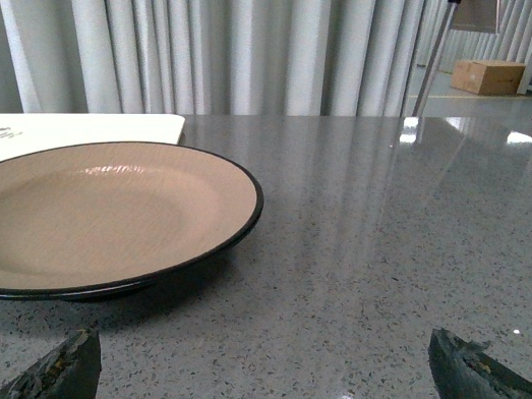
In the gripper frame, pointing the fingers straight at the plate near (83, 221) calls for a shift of 11.0 cm left and 6.1 cm down.
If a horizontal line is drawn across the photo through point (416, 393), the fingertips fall above it.
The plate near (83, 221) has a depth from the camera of 29.6 cm.
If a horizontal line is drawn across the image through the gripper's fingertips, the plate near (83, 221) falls above it.
